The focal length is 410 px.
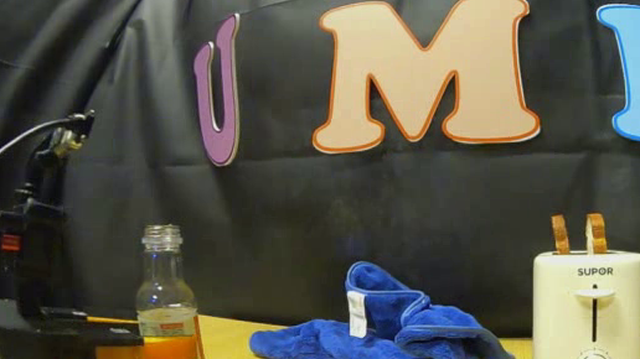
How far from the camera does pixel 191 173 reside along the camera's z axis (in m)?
0.861

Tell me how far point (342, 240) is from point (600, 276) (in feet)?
1.500

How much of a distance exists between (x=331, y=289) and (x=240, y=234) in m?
0.225

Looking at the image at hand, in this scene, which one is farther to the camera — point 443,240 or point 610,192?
point 443,240

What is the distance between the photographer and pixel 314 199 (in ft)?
2.360

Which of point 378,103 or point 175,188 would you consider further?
point 175,188

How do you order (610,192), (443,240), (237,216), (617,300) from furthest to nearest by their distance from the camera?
(237,216)
(443,240)
(610,192)
(617,300)

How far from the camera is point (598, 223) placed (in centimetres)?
38.0

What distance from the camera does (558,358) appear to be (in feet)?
1.002

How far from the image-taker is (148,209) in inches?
36.62

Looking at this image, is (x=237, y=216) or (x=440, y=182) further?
(x=237, y=216)

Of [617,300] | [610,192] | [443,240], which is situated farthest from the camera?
[443,240]

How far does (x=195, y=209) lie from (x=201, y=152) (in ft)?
0.436

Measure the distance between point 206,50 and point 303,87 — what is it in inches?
12.84

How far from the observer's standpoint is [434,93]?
0.638m

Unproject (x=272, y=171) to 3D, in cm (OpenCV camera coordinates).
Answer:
(-9.2, -1.9, 76.5)

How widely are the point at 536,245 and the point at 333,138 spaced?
0.405 meters

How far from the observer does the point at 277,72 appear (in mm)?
792

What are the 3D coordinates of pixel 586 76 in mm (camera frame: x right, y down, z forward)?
(406, -212, 527)

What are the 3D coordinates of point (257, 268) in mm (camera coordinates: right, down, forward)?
(-130, 187, 770)

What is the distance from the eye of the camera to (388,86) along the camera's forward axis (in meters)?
0.678

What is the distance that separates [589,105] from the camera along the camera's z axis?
518 mm

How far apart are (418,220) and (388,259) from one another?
9.1 cm
